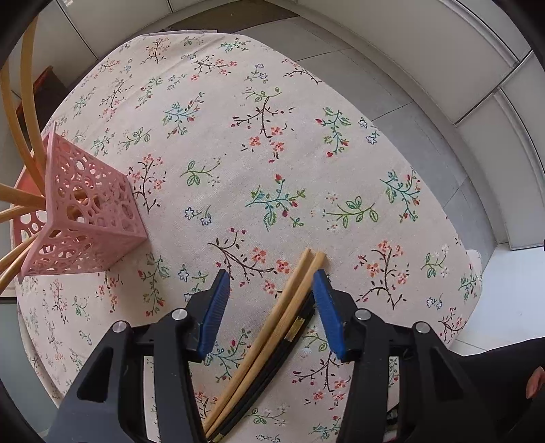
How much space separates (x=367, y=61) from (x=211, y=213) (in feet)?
2.472

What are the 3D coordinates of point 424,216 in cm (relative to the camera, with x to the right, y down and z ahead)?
(13.6, -0.6, 15.3)

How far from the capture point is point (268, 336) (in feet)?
0.447

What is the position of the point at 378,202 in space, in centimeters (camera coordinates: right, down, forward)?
(8.6, -1.7, 15.5)

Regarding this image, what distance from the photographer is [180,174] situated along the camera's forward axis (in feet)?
0.529

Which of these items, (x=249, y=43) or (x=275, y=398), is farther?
(x=249, y=43)

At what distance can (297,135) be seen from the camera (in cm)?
16.5

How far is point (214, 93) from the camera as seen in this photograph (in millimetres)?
175

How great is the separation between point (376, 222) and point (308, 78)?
0.157m

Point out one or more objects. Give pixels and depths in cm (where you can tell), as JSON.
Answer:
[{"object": "black chopstick", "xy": [290, 344], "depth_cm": 13.5}, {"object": "pink perforated holder", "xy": [81, 218]}, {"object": "floral tablecloth", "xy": [272, 153], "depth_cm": 16.3}]

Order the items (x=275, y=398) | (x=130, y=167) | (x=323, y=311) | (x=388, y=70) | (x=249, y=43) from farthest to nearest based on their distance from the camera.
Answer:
(x=388, y=70) → (x=249, y=43) → (x=130, y=167) → (x=275, y=398) → (x=323, y=311)

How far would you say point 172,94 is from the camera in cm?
17.8

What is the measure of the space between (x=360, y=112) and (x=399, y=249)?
0.430 ft

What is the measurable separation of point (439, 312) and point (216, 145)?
0.255 m

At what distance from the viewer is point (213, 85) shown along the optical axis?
17.7 centimetres

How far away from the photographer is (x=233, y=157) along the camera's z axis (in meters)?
0.163

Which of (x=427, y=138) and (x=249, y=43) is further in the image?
(x=427, y=138)

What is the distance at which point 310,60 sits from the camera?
19.74 inches
